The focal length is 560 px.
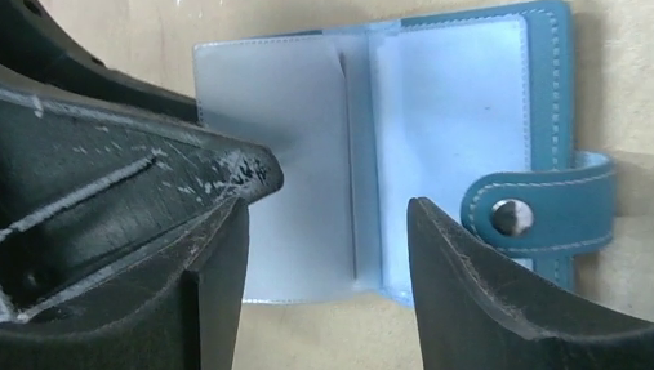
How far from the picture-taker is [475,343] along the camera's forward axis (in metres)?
0.080

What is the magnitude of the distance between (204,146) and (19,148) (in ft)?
0.167

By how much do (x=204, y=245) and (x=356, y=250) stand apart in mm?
107

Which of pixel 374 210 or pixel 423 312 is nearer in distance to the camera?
pixel 423 312

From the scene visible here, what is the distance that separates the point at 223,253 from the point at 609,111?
0.109 m

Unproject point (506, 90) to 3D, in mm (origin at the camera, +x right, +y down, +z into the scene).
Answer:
(51, -27, 158)

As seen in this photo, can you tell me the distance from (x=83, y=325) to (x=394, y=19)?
0.488ft

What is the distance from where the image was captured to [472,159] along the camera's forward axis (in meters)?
0.172

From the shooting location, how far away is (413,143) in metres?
0.188

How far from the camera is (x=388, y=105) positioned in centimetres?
19.1

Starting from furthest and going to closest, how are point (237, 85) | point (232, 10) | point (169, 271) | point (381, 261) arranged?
point (232, 10) → point (381, 261) → point (237, 85) → point (169, 271)

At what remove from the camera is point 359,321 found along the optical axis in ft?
0.783

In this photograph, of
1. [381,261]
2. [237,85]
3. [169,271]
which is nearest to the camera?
[169,271]

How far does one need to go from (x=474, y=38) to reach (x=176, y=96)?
0.106 meters

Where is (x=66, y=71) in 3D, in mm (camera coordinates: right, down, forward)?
(-90, -39, 192)

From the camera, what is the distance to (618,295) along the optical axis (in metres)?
0.158

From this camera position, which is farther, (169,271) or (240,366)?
(240,366)

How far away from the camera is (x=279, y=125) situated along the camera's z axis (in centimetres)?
19.2

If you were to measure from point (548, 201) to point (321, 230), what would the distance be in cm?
8.9

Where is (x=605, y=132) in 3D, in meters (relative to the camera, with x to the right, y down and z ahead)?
(0.077, -0.015, 0.152)

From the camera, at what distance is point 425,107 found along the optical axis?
7.13 inches

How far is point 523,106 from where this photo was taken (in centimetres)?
15.6

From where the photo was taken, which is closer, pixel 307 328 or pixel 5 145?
pixel 5 145
